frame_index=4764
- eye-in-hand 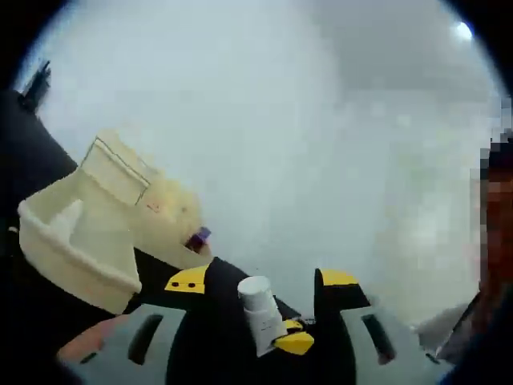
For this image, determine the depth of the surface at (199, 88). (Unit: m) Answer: 0.458m
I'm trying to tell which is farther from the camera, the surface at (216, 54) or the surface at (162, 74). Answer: the surface at (216, 54)
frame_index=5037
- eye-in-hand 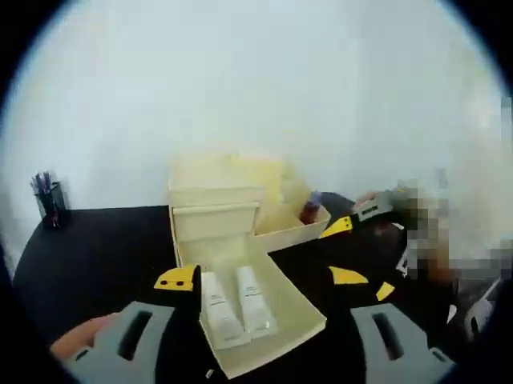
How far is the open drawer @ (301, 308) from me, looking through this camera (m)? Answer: 0.174m
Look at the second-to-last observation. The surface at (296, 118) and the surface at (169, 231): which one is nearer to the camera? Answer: the surface at (169, 231)
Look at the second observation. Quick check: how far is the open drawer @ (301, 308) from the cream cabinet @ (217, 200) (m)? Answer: 0.181m
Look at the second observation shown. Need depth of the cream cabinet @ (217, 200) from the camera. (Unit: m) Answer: 0.221m
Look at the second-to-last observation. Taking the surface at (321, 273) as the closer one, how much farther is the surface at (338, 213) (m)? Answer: 0.578m
